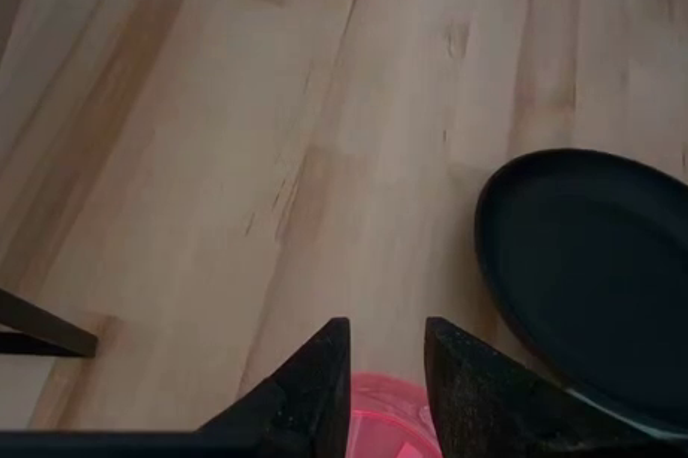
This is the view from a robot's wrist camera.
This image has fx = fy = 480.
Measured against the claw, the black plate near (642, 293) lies right.
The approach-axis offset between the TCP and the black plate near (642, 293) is eighteen centimetres.
